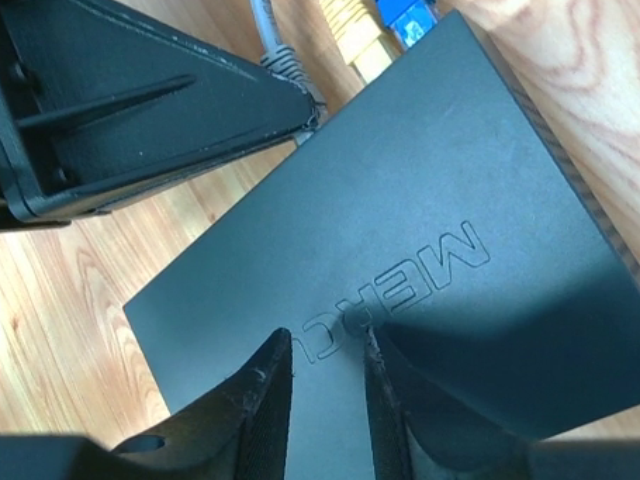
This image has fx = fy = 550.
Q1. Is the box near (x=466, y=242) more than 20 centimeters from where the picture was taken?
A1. No.

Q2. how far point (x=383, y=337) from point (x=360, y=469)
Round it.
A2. 5 centimeters.

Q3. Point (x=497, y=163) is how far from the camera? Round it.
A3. 13 centimeters.

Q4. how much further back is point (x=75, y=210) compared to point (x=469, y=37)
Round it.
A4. 3 centimeters.

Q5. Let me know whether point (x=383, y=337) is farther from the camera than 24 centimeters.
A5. No.

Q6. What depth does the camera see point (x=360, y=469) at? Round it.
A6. 15 centimeters.

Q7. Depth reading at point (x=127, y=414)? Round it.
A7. 26 centimeters.

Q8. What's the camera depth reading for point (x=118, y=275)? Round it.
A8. 25 centimeters.

